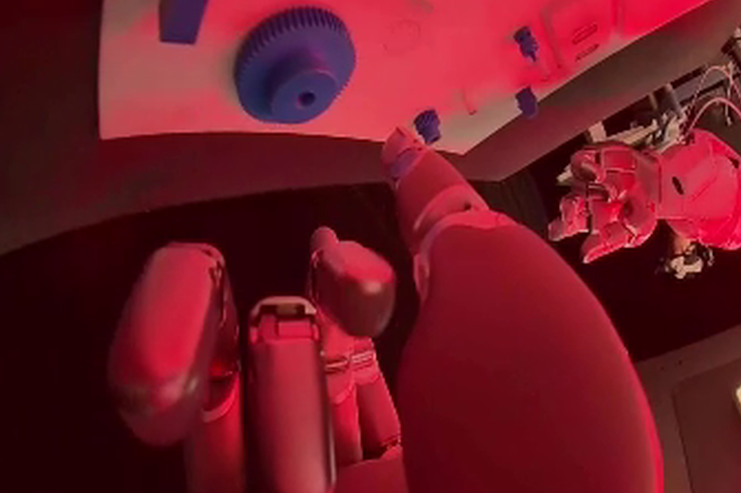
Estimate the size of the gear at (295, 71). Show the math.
Real size: about 4.4 cm
Edges: (295, 9), (295, 122)
Size in the image = 122 - 9 = 113 px
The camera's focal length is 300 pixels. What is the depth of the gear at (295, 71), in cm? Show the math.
Distance = focal length * real size / size in the image = 300 * 4.4 / 113 = 11.7 cm
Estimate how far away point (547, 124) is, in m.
0.435
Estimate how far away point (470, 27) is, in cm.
16.0
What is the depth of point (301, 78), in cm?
11.4
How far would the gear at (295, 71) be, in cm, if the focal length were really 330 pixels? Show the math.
Distance = focal length * real size / size in the image = 330 * 4.4 / 113 = 12.8 cm
